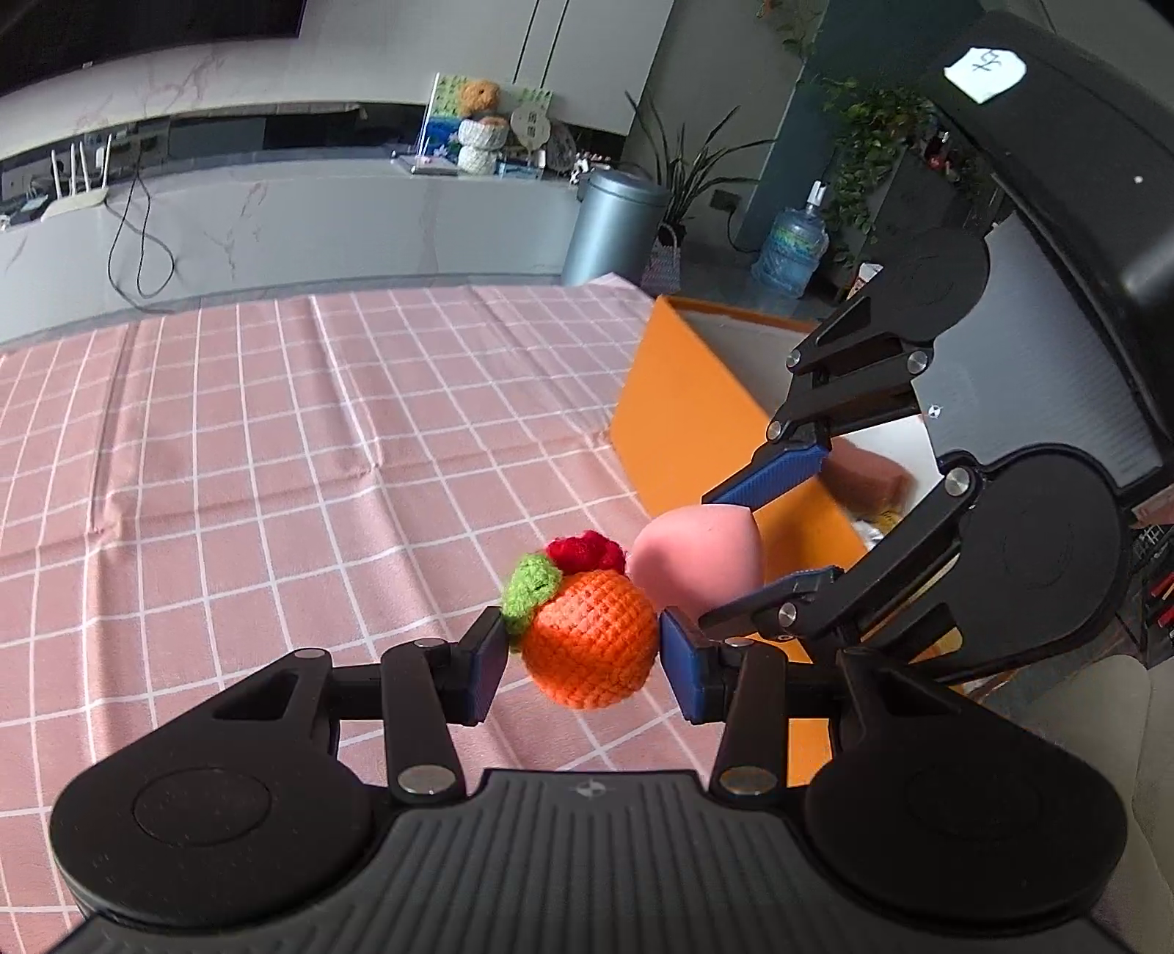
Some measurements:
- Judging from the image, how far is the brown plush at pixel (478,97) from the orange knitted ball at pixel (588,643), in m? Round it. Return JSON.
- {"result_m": 1.65}
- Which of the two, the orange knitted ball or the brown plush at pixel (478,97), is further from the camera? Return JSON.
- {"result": "brown plush"}
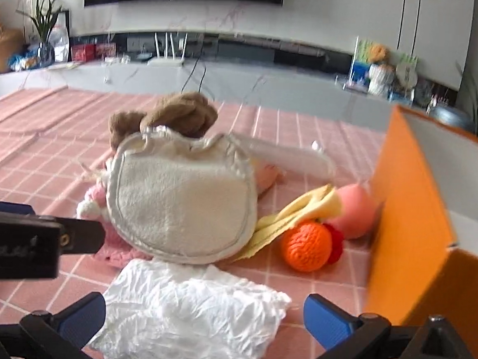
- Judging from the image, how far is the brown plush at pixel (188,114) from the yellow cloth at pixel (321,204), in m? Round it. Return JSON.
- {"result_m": 0.19}
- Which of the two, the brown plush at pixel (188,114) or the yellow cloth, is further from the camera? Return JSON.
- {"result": "brown plush"}
